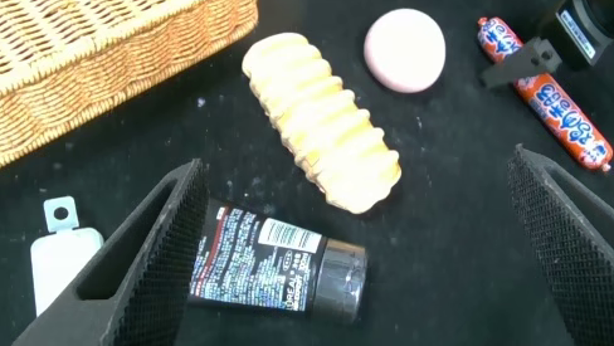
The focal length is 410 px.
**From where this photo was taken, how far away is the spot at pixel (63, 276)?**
23.3 centimeters.

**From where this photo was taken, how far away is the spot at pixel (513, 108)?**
36.8 centimeters.

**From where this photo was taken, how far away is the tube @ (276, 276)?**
23.4 centimeters.

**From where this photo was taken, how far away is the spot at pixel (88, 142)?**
27.7 centimeters.

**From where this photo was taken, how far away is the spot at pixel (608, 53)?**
42.8 centimeters.

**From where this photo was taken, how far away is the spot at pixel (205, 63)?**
31.8 centimeters.

